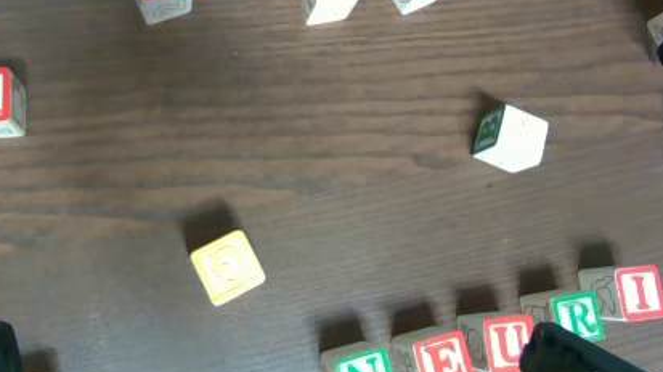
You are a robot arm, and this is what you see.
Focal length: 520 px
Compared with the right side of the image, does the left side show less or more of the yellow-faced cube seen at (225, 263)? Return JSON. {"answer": "more"}
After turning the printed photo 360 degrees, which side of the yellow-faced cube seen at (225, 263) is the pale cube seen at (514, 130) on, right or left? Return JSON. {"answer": "right"}
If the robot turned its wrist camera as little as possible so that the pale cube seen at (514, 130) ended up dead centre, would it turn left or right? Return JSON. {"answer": "right"}
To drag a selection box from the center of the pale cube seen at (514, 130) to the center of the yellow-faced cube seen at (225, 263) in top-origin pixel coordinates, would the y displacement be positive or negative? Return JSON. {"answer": "positive"}
